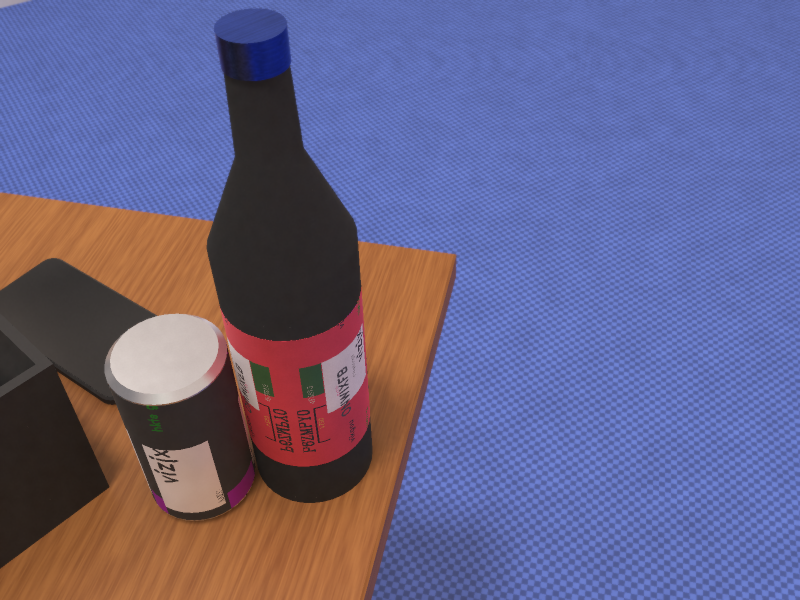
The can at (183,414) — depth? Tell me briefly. Looks like 46.0 centimetres.
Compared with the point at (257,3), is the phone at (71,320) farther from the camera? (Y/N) N
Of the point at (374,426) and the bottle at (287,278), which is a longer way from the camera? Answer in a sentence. The point at (374,426), it's more distant.
